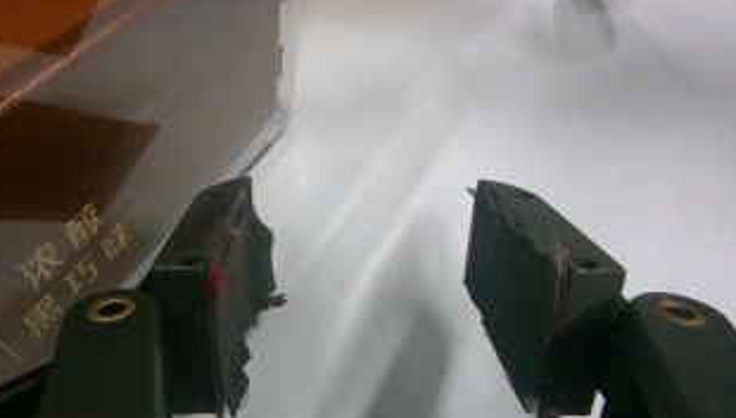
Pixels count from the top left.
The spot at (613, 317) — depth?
From the lens, the spot at (613, 317) is about 7.3 cm away.
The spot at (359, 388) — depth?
From the lens, the spot at (359, 388) is about 10.8 cm away.
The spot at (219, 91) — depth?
From the lens, the spot at (219, 91) is about 10.5 cm away.
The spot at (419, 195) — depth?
From the lens, the spot at (419, 195) is about 13.9 cm away.
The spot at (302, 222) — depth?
From the lens, the spot at (302, 222) is about 12.8 cm away.
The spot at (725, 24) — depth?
From the lens, the spot at (725, 24) is about 21.0 cm away.
